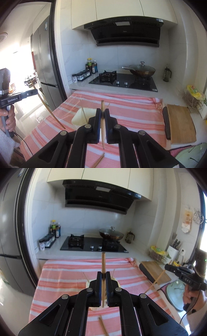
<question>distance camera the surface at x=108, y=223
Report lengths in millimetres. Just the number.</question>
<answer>1168</answer>
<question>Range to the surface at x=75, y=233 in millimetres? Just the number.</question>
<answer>1122</answer>
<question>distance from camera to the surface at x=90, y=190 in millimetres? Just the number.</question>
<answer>707</answer>
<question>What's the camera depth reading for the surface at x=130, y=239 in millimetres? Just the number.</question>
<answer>1236</answer>
